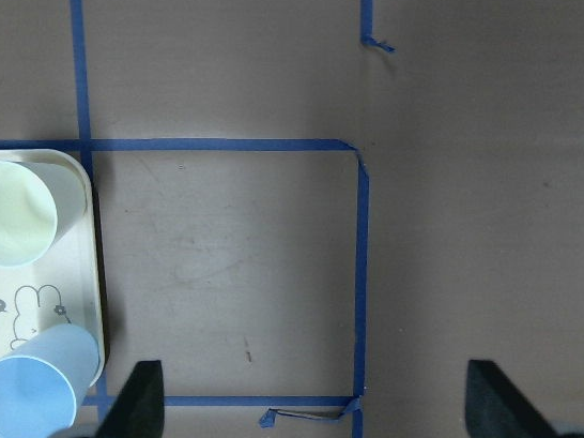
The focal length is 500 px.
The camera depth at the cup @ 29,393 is 425 millimetres.
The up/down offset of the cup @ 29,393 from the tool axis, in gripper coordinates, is 145 millimetres down.
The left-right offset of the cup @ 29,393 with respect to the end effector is 230 millimetres left.
